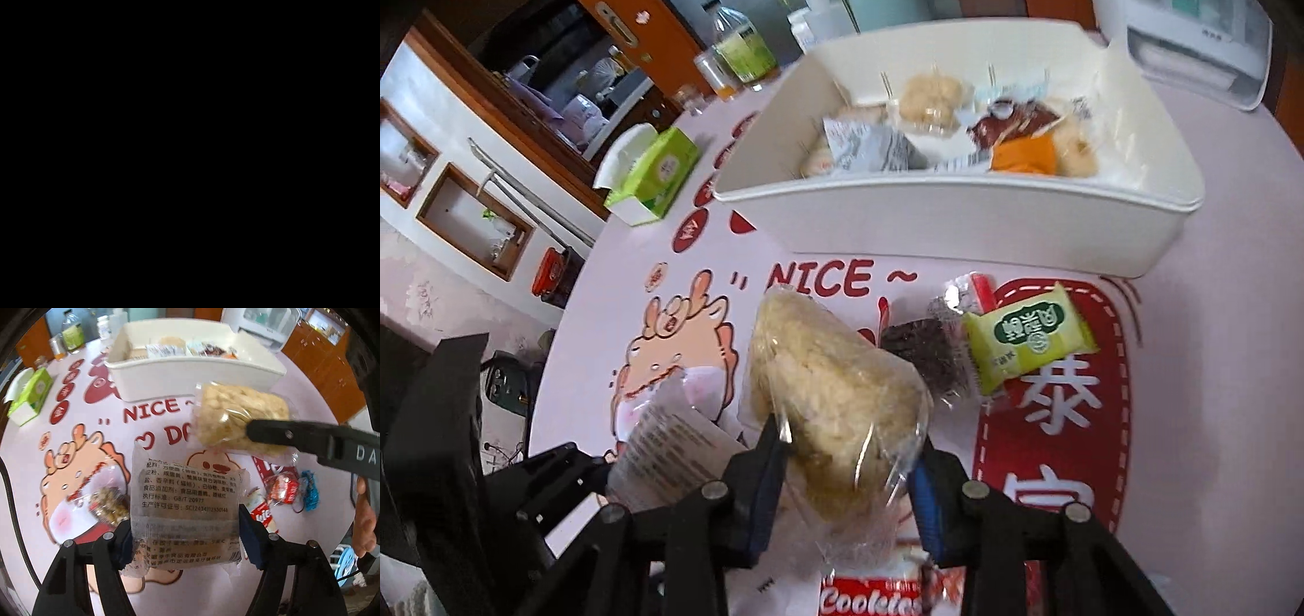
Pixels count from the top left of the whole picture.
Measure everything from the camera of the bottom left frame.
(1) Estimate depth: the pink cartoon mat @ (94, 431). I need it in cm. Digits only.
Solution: 19.9
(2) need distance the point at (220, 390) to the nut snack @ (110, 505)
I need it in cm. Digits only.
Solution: 15.8
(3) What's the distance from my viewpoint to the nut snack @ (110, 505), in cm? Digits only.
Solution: 14.0
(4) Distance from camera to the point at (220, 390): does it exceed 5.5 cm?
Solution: yes
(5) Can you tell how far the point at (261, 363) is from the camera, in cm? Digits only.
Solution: 26.0
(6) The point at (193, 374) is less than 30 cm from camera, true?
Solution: yes
